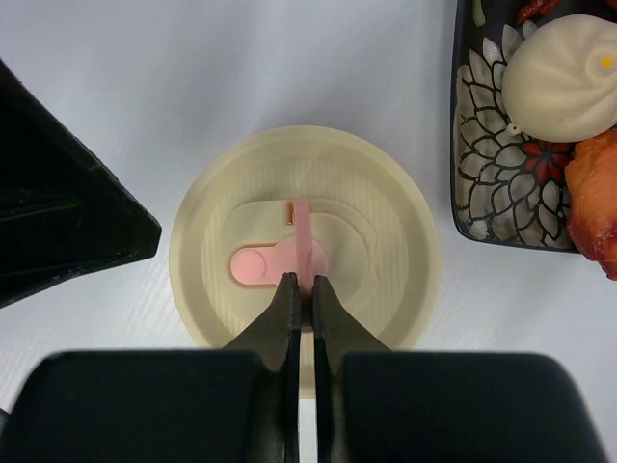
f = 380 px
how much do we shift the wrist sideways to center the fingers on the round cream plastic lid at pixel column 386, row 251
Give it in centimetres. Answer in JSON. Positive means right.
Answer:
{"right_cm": 3.3}
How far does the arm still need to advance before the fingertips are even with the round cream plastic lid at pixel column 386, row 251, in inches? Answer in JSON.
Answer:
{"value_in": 0.6}
